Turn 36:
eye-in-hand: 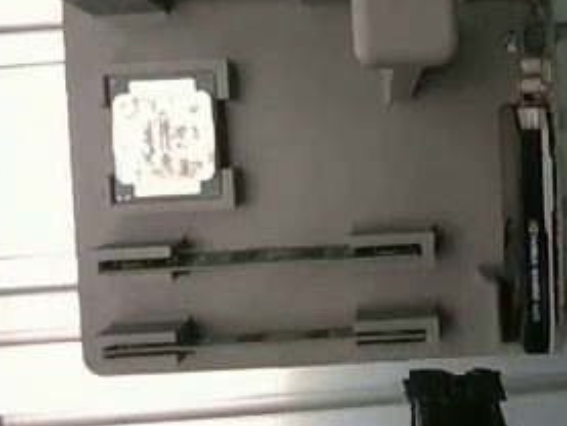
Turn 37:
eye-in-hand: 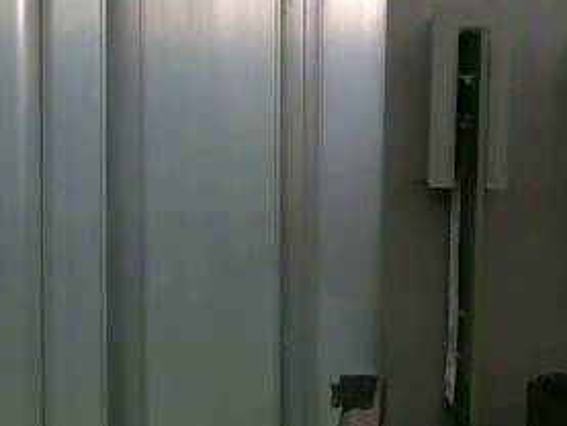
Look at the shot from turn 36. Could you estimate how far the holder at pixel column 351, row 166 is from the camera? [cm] 35.7 centimetres
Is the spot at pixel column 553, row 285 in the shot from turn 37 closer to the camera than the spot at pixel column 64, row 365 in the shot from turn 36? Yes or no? yes
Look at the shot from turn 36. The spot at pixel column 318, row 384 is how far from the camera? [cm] 37.4 centimetres
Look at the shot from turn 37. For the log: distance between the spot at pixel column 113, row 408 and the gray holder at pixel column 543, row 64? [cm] 12.5 centimetres
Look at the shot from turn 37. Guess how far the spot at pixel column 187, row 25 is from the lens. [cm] 18.6 centimetres
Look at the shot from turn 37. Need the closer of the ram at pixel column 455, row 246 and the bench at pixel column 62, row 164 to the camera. the ram
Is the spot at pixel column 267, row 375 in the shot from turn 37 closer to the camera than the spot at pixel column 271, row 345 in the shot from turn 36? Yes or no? yes
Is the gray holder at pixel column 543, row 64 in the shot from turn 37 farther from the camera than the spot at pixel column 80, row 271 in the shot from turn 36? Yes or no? no
